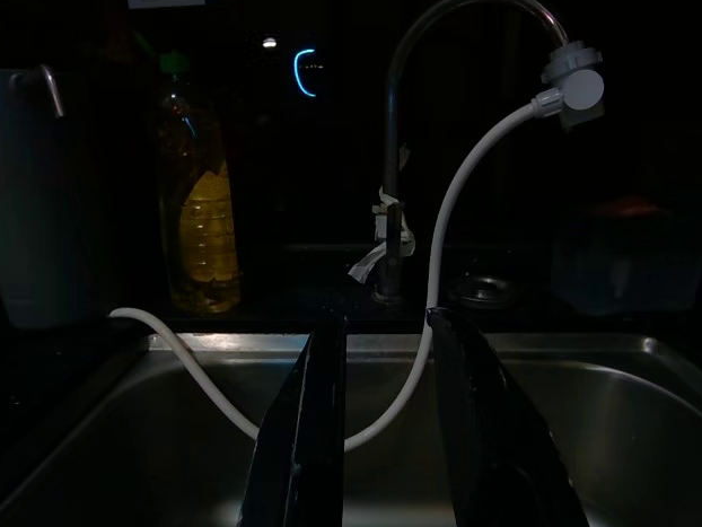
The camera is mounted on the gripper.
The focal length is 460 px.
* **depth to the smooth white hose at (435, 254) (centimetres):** 44.1
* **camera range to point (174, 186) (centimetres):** 47.2
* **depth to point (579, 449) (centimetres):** 45.4
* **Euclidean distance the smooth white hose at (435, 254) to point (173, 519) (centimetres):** 37.5
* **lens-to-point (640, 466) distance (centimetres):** 41.3
